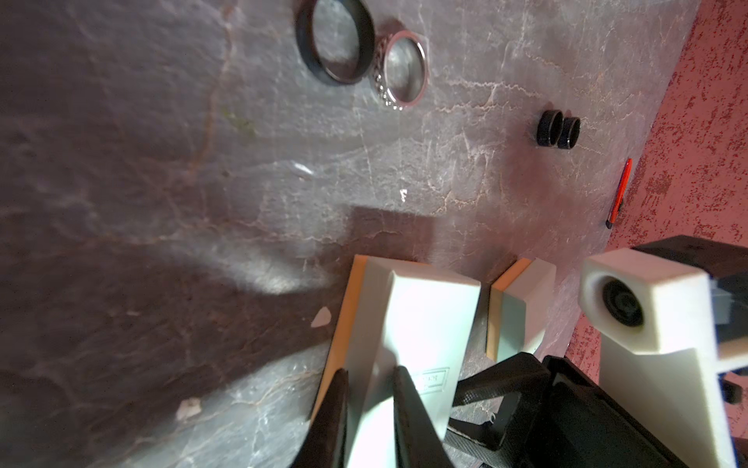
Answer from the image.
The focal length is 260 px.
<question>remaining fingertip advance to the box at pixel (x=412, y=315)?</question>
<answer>Roughly 0.3in.</answer>
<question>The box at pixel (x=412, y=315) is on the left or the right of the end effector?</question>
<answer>That's right.</answer>
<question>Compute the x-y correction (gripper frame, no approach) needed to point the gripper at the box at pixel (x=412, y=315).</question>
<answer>Go 0.6in right and 0.8in up.</answer>
